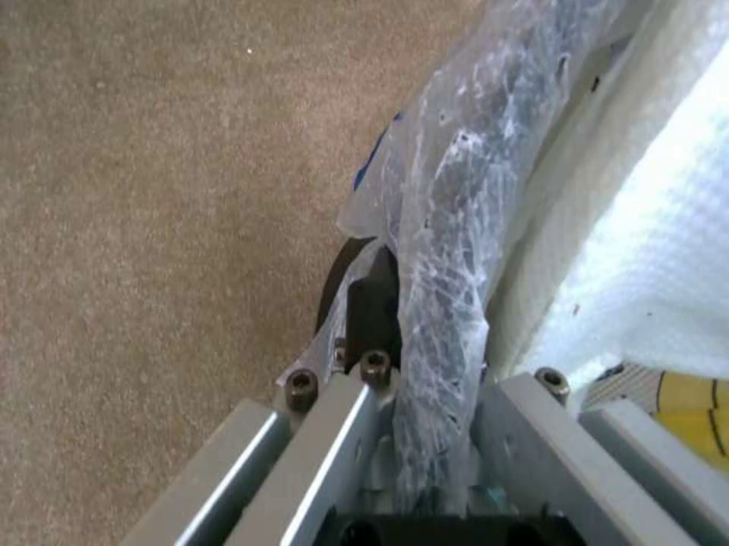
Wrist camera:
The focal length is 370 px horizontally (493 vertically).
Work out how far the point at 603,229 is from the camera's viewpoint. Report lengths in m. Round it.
About 0.09 m.
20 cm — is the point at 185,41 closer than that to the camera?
No
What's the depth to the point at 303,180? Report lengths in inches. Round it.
I'd estimate 17 in.
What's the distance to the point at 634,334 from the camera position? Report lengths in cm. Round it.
Estimated at 13 cm.
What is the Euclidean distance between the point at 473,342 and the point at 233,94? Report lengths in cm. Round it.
roughly 41 cm
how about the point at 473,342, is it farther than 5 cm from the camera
Yes
